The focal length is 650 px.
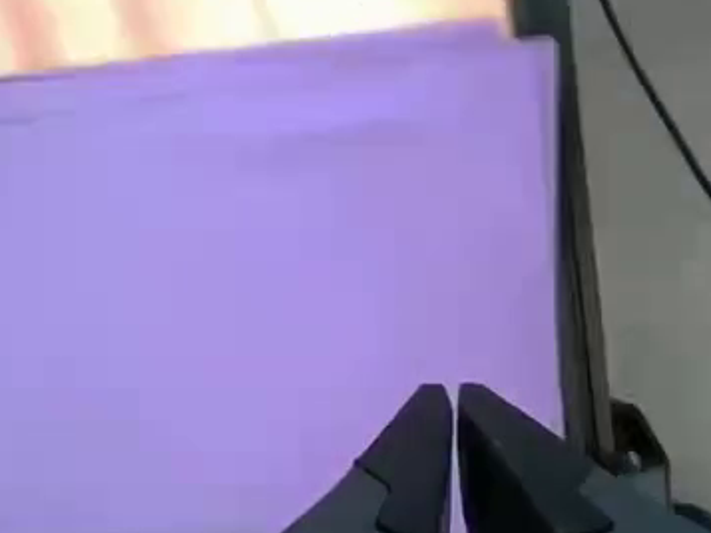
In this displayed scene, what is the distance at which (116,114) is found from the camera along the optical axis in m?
0.262

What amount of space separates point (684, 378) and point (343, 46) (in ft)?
2.922

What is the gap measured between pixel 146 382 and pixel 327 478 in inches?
3.60

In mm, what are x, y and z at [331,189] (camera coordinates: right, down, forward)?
(-9, -29, 254)

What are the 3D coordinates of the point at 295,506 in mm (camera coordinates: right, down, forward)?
(-27, 111, 295)

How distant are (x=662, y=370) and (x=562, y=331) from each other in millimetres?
794

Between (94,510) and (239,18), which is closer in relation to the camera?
(239,18)

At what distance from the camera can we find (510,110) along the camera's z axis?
0.769 ft

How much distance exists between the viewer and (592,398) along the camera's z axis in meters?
0.259

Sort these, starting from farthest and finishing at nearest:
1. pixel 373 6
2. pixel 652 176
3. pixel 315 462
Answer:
pixel 652 176 > pixel 315 462 > pixel 373 6

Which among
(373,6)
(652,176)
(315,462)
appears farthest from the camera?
(652,176)

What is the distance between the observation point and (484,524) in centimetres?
8.3

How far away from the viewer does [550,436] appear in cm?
8.0

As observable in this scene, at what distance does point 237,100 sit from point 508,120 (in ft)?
0.335

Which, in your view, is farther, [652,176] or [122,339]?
[652,176]

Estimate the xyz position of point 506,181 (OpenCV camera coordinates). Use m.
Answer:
(0.057, -0.032, 0.241)

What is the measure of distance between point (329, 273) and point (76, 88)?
0.400 ft

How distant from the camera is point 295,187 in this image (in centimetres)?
25.7

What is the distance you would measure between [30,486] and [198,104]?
0.205m

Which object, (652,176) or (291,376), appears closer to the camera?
(291,376)

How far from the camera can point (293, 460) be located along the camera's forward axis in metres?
0.288

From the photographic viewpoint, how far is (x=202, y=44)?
9.99 inches

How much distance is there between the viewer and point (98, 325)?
0.287 m
